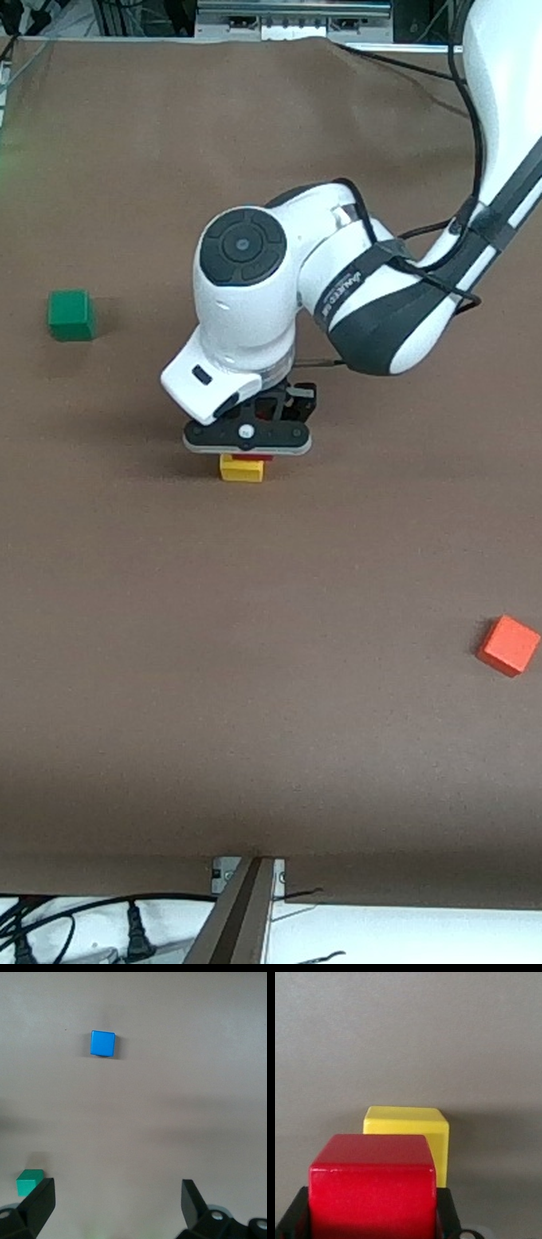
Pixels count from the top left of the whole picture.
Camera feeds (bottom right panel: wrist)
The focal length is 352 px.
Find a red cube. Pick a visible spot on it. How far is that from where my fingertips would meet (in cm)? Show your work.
Where the fingertips would meet: at (374, 1206), depth: about 16.4 cm
Red cube: at (372, 1207), depth: about 13.7 cm
Ahead = object depth - fingertip depth = 13.7 - 16.4 = -2.7 cm
Right of the fingertips: about 0.1 cm
Down from the fingertips: about -1.0 cm
Distance = sqrt(ahead^2 + right^2 + down^2) = sqrt((-2.7)^2 + 0.1^2 + (-1.0)^2) = 2.9 cm
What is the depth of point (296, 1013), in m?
0.243
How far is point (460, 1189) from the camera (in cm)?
25.5
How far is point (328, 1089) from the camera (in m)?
0.248
